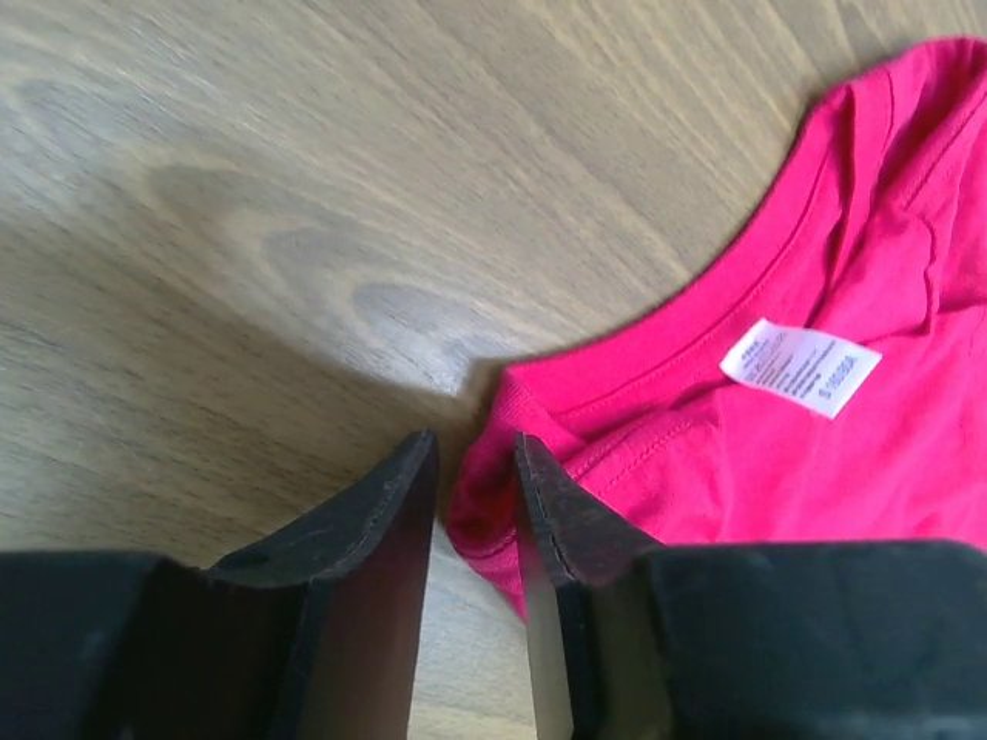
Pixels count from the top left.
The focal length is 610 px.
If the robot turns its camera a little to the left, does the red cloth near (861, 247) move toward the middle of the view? no
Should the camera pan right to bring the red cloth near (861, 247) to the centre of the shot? yes
